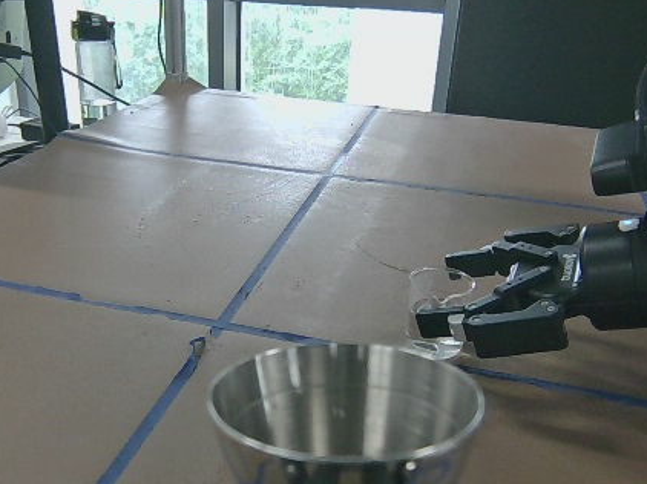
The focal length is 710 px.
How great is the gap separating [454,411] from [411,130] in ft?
3.165

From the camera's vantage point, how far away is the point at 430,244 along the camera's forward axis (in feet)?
2.485

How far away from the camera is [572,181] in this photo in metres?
0.972

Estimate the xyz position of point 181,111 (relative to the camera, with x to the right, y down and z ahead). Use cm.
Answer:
(-23.9, -22.1, 119.8)

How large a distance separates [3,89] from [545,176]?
0.815 m

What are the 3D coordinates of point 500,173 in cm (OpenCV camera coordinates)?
(23.9, -9.2, 98.3)

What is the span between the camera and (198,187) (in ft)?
2.855

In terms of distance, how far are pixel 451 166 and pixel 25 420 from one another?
694mm

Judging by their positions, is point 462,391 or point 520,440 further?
point 520,440

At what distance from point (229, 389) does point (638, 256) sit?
32.4 cm

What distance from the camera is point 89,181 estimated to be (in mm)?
870

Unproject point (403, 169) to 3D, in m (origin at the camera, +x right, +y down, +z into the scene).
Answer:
(0.109, -0.099, 0.981)

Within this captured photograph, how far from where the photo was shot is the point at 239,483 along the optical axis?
0.665ft

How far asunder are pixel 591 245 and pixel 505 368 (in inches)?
4.96

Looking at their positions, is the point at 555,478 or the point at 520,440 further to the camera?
the point at 520,440

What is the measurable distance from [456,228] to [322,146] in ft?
1.070

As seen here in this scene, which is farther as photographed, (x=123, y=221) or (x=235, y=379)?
(x=123, y=221)

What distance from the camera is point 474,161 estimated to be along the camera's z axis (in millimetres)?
1027

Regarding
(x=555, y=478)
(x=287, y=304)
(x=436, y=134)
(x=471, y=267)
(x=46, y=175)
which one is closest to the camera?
(x=555, y=478)

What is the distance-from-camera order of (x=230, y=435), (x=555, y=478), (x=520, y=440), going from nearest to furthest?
(x=230, y=435) → (x=555, y=478) → (x=520, y=440)

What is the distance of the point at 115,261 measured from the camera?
67.7 centimetres

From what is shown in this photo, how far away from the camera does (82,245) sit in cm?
70.4

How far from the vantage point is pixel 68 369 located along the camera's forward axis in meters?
0.512
